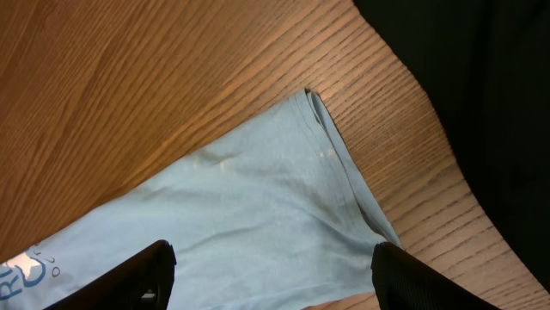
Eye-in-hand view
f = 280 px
Relative to the gripper's current aim, how far over and up or down is the black garment seen at 470,44?
A. left 13.4 cm / down 6.1 cm
B. right 13.4 cm / up 6.1 cm
C. right 13.4 cm / down 6.1 cm
D. left 13.4 cm / up 6.1 cm
B

The black garment seen at 470,44 — how far ahead of the fingertips along the approach axis?
A. 13.2 cm
B. 6.0 cm
C. 2.8 cm
A

